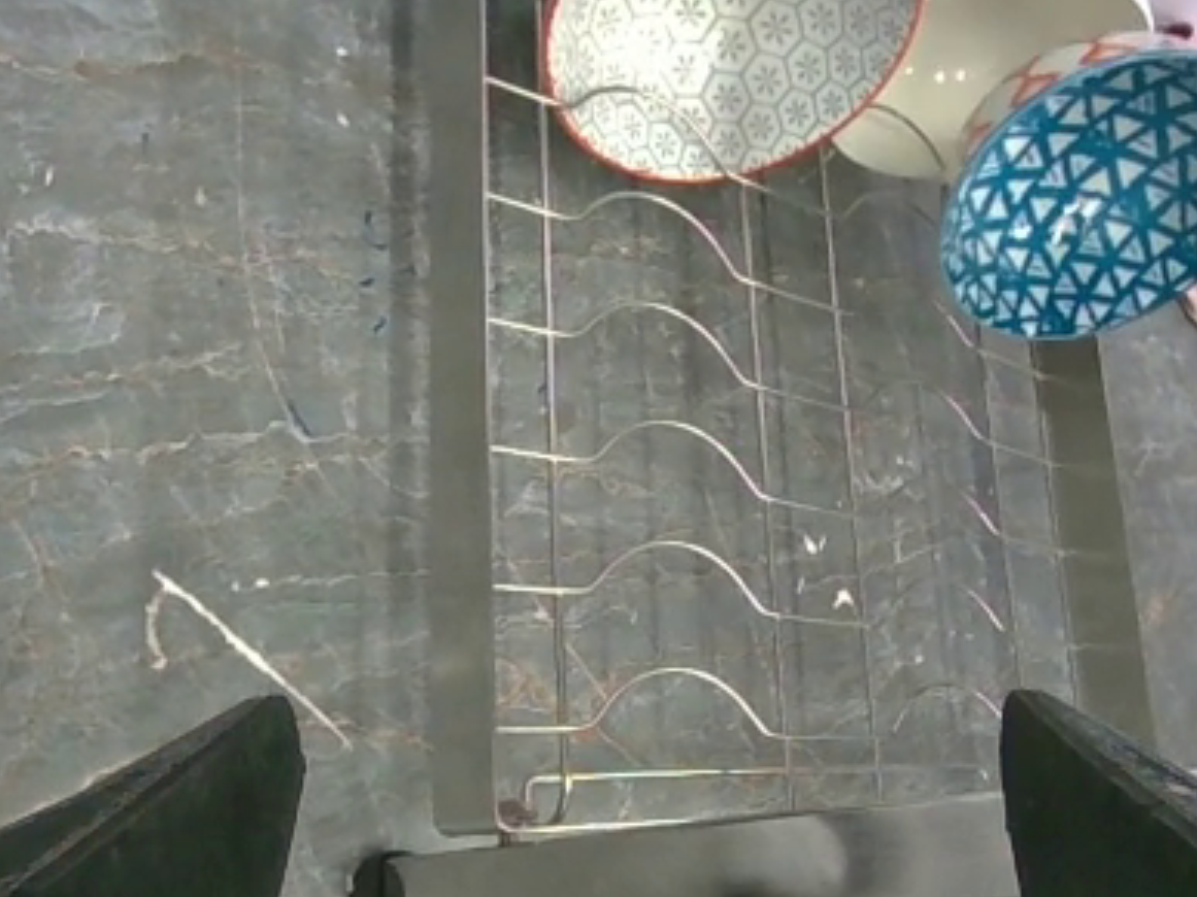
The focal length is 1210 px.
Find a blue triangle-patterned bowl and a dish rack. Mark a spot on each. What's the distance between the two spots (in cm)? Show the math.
Blue triangle-patterned bowl: at (1081, 224), depth ≈ 42.0 cm
Dish rack: at (771, 518), depth ≈ 45.2 cm
Offset in the image plane ≈ 14.7 cm
Depth offset = 45.2 - 42.0 = 3.2 cm
Straight-line distance = √(offset in the image plane² + depth offset²) = √(14.7² + 3.2²) = 15.0 cm
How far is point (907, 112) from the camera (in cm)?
46.7
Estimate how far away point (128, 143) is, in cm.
32.8
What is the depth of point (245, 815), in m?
0.13
